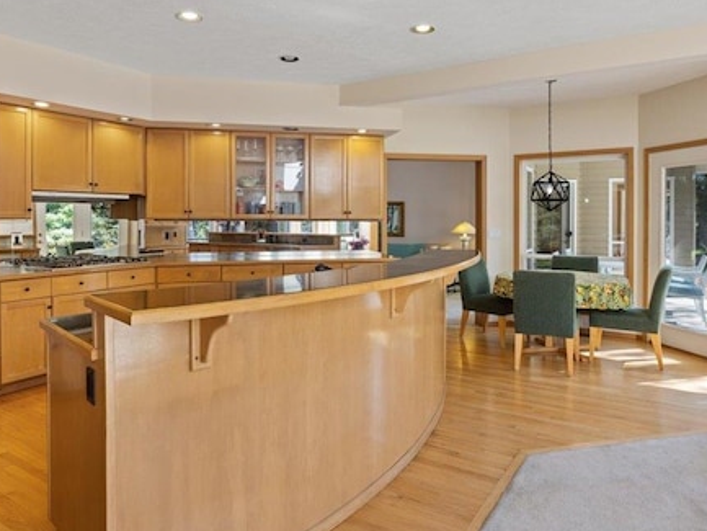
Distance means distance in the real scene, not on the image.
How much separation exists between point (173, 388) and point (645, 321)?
434 centimetres

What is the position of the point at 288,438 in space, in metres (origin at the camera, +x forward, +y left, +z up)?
(2.07, 0.24, -0.64)

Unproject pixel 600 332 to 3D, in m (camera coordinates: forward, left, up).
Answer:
(5.33, -2.34, -0.63)

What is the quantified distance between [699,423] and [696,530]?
145cm

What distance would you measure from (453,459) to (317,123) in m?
3.57

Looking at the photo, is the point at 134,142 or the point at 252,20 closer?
the point at 252,20

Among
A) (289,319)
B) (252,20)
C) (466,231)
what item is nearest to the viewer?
(289,319)

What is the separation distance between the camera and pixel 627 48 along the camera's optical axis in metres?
3.88

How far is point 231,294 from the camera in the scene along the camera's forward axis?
1.74 meters

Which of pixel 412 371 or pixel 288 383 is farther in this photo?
pixel 412 371

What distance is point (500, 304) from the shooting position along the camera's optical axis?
551 cm

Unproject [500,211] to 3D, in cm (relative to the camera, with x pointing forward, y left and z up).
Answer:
(673, -179, 66)

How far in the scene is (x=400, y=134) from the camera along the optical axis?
251 inches

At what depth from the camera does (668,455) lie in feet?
10.3

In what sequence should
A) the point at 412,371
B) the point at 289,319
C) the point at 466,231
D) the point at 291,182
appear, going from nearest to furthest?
1. the point at 289,319
2. the point at 412,371
3. the point at 291,182
4. the point at 466,231

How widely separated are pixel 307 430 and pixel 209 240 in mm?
3869

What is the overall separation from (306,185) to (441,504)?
12.5ft

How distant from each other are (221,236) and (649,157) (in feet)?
15.1

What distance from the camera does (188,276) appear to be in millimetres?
5063

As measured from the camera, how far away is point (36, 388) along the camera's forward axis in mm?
4202

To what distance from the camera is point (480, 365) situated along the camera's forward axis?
4.93 meters

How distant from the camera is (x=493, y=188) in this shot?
6.66 metres

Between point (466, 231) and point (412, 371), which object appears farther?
point (466, 231)
